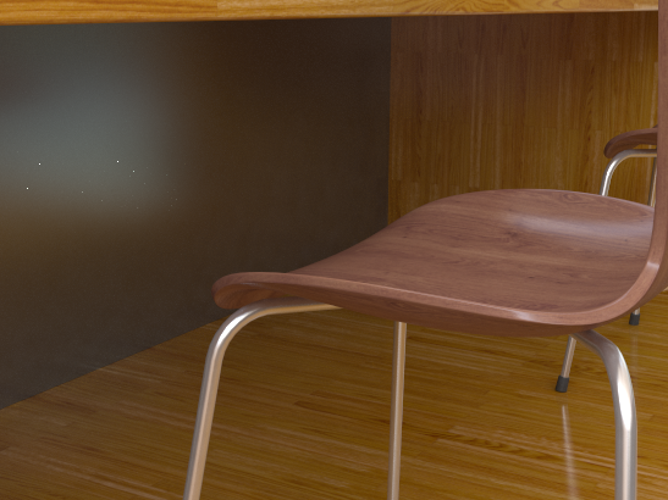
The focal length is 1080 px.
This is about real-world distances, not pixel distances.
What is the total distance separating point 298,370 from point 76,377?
0.35m

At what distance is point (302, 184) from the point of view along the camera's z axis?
86.5 inches

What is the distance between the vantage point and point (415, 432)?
1473 mm

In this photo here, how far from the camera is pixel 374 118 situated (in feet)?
7.99

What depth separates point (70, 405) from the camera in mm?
1560

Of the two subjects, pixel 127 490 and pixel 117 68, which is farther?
pixel 117 68

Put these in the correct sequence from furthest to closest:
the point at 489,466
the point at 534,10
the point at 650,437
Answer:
1. the point at 650,437
2. the point at 489,466
3. the point at 534,10

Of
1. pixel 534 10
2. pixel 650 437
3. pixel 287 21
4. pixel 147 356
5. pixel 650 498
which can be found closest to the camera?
pixel 534 10

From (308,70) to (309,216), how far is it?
299 mm

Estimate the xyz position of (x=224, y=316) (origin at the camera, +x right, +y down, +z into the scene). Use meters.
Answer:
(-0.20, 0.12, 2.01)

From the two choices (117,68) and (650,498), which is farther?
(117,68)

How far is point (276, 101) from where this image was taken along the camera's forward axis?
2080 millimetres

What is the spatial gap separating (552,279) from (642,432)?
0.75 m

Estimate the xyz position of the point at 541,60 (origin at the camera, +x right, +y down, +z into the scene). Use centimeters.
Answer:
(44, -40, 230)

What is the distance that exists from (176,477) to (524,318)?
0.80 meters

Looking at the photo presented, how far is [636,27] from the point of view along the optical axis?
2187 mm

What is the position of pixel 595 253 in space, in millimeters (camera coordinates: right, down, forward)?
(211, 3, 883)

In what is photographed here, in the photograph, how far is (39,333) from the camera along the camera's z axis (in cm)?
159

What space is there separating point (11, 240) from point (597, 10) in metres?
0.85

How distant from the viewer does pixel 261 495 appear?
50.3 inches

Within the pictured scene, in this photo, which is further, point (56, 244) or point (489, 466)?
point (56, 244)

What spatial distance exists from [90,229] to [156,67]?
295mm

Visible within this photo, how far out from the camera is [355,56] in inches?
91.7
